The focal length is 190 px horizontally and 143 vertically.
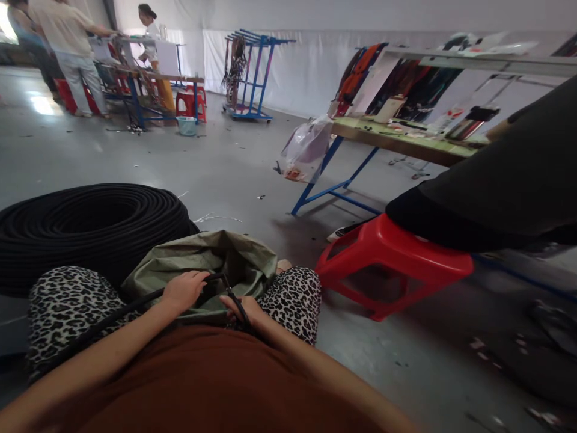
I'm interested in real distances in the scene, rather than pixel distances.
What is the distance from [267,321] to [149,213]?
2.291ft

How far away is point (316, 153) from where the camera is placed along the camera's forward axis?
3.564 feet

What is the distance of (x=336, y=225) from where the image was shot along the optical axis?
5.029 ft

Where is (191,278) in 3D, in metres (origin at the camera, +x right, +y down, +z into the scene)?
(-0.213, 0.185, 0.387)

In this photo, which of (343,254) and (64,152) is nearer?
(343,254)

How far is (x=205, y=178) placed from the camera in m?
1.600

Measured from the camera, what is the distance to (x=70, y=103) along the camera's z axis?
1903 mm

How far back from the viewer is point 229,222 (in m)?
1.215

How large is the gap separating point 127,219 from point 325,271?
92.0 cm

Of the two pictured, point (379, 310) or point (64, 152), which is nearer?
point (379, 310)

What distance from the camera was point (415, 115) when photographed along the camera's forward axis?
3.876 metres

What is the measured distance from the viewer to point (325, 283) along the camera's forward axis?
0.942 meters

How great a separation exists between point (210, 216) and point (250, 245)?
617 millimetres

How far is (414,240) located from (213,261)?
75.5 centimetres

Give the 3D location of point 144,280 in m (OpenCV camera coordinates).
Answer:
(-0.468, 0.282, 0.537)

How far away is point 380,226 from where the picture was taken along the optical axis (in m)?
0.817

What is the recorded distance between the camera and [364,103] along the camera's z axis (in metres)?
1.238

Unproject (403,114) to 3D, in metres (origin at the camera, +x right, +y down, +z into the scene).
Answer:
(1.846, -2.280, 3.692)

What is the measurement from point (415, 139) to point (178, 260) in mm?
1170

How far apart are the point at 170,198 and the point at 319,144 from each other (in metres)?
0.850
